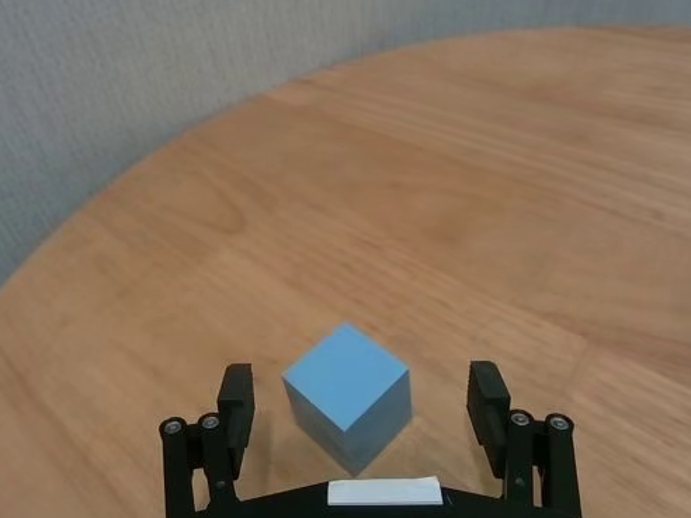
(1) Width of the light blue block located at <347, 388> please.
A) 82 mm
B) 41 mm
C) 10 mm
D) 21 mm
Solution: B) 41 mm
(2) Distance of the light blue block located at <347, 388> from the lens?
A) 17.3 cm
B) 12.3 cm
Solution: A) 17.3 cm
